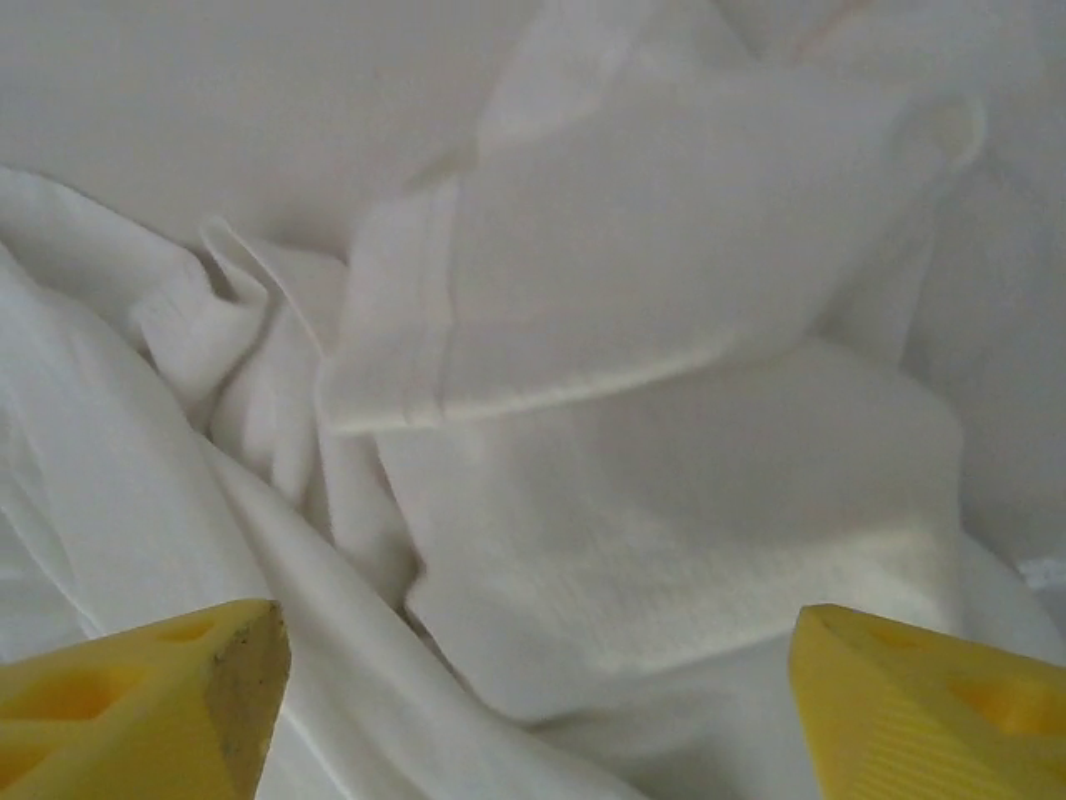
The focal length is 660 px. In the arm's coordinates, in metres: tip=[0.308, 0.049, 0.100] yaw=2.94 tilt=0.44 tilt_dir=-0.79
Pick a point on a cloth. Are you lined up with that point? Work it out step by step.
Cloth: at (542, 459)
Spot straight below the gripper: (597, 549)
Error right in the image ≈ -0.011 m
Error up in the image ≈ 0.016 m
Image right, in the arm's axes = (cos(yaw), sin(yaw)) = (cos(2.94), sin(2.94)) = (-0.980, 0.200)
Image up, in the arm's axes = (-sin(yaw), cos(yaw)) = (-0.200, -0.980)
Move = error right × image right + error up × image up = -0.011 × (-0.980, 0.200) + 0.016 × (-0.200, -0.980) = (0.008, -0.018) m
New position = tip + move = (0.308, 0.049) + (0.008, -0.018) = (0.316, 0.031) m
Distance to move = √(0.008² + (-0.018)²) = 0.01970 m
Lined up (within 0.02 m)? 0.01970 < 0.02, so yes
